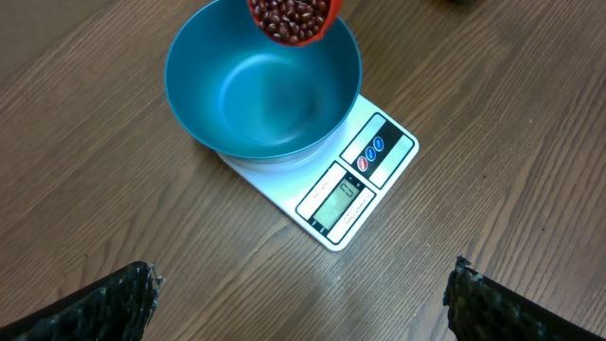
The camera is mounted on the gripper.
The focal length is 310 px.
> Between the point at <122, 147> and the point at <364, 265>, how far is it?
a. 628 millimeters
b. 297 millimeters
b.
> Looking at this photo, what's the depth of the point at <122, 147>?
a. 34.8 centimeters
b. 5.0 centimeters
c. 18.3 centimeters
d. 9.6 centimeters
a.
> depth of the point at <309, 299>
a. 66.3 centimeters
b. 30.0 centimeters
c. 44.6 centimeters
b.
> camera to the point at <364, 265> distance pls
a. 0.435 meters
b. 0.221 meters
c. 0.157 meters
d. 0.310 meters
d.
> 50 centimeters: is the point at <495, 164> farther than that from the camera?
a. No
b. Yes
a.
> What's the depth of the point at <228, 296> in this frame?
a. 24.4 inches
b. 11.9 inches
b.
